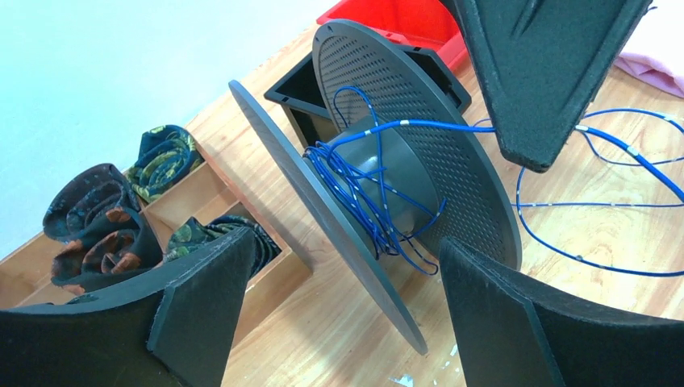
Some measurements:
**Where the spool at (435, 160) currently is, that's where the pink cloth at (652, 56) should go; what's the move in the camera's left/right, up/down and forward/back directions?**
243 millimetres left, 115 millimetres down, 148 millimetres back

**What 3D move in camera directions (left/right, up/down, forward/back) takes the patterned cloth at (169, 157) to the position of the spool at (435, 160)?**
266 millimetres right, 30 millimetres down, 250 millimetres back

